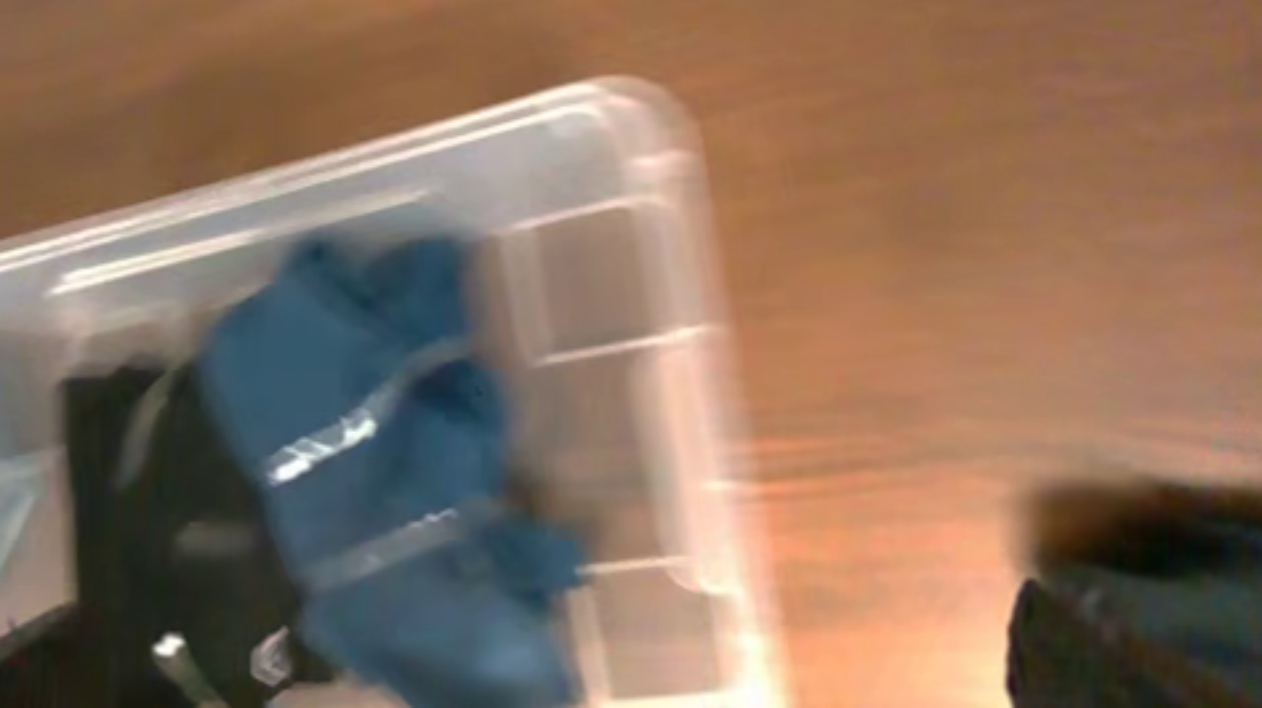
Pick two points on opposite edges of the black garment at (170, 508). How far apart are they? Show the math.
Actual size ≈ 17.9 cm
Endpoints: (130, 368), (226, 703)
Apparent size = √((226 - 130)² + (703 - 368)²) = 348 px
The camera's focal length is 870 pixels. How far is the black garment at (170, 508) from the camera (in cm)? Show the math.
Depth = focal length · actual size / apparent size = 870 · 17.9 / 348 = 44.7 cm
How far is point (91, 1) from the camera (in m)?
0.520
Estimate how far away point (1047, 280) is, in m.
0.372
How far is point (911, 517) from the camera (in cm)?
38.6
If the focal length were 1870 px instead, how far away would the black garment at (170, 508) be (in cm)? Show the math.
Depth = focal length · actual size / apparent size = 1870 · 17.9 / 348 = 96.2 cm
